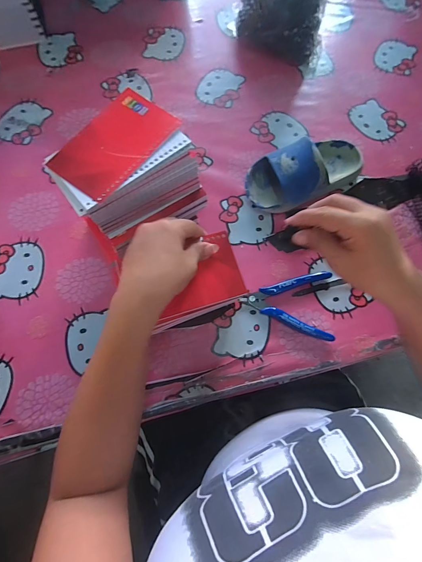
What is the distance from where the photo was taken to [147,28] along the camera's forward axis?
1.736 feet

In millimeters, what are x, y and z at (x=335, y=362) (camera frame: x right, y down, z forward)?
(152, 99, 352)

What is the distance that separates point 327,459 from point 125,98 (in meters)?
0.40

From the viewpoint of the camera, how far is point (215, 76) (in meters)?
0.50

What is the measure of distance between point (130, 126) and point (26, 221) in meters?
0.21

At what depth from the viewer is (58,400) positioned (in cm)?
34.7

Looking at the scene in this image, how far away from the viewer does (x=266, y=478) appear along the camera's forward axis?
20.2cm

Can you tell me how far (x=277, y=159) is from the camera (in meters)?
0.39

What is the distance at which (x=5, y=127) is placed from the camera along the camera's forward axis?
1.527ft

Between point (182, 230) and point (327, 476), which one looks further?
point (182, 230)

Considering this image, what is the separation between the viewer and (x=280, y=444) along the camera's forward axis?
0.23m

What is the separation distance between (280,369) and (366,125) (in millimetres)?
406

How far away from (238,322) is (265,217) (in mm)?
155

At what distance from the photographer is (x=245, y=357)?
35.6 centimetres

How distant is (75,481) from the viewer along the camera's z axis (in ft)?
0.84

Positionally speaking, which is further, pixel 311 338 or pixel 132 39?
pixel 132 39

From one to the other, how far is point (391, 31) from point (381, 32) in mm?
22

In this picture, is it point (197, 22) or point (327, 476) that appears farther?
point (197, 22)

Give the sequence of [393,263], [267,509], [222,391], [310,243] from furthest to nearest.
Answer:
[222,391] → [310,243] → [393,263] → [267,509]

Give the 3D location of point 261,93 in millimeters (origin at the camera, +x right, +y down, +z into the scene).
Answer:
(85, -311, 486)

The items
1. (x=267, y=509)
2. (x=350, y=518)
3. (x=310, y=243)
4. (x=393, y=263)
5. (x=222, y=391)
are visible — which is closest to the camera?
(x=350, y=518)

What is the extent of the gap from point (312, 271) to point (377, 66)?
408mm

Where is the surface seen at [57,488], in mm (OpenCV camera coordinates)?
(-132, 181, 257)
